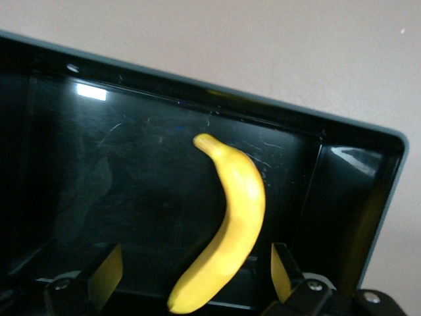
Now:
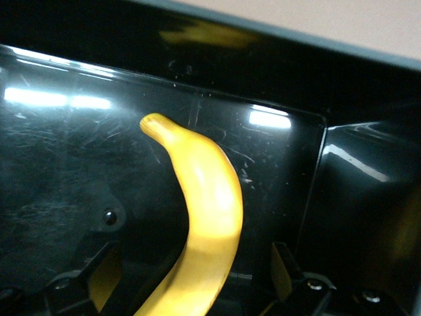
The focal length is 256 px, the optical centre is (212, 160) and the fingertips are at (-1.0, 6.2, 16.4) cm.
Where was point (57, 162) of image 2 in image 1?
[133, 166]
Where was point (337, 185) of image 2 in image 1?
[327, 186]
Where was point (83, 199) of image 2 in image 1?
[149, 192]
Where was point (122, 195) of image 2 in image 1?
[176, 190]
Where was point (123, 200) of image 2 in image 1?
[177, 193]
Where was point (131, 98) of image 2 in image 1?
[186, 120]
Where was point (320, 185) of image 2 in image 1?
[316, 185]
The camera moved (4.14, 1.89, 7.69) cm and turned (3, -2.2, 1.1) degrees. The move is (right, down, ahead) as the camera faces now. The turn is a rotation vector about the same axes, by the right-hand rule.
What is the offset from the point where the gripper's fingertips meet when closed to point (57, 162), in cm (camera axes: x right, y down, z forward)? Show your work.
In image 1: (133, 166)
Lens distortion: small
Without the rotation = (133, 166) rotated by (-3, 2.2, -1.1) degrees = (144, 181)
Disparity in x = 144 - 57 = 87 px
Pixels from centre = 144 - 212 = -68 px
Depth = (focal length * move right - pixels from centre * move ahead) / disparity = (256 * 4.14 - (-68) * 7.69) / 87 = (1059.84 - (-522.92)) / 87 = 1582.76 / 87 = 18.2 cm
Right of the camera = (x - centre x) * depth / focal length = (57 - 212) * 18.2 / 256 = -11.0 cm
Down from the camera = (y - centre y) * depth / focal length = (162 - 160) * 18.2 / 256 = 0.1 cm
From the fingertips = (right, down, depth) - fingertips = (-11.0, 0.1, 18.2) - (-1.0, 6.2, 16.4) = (-10.0, -6.1, 1.8) cm
Is that point where the fingertips would close? no
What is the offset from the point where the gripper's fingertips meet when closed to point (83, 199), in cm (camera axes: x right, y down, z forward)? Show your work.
In image 1: (149, 192)
Lens distortion: small
Without the rotation = (149, 192) rotated by (-3, 2.2, -1.1) degrees = (160, 206)
Disparity in x = 160 - 83 = 77 px
Pixels from centre = 160 - 212 = -52 px
Depth = (focal length * move right - pixels from centre * move ahead) / disparity = (256 * 4.14 - (-52) * 7.69) / 77 = (1059.84 - (-399.88)) / 77 = 1459.72 / 77 = 19.0 cm
Right of the camera = (x - centre x) * depth / focal length = (83 - 212) * 19.0 / 256 = -9.6 cm
Down from the camera = (y - centre y) * depth / focal length = (199 - 160) * 19.0 / 256 = 2.9 cm
From the fingertips = (right, down, depth) - fingertips = (-9.6, 2.9, 19.0) - (-1.0, 6.2, 16.4) = (-8.6, -3.3, 2.6) cm
Is that point where the fingertips would close? no
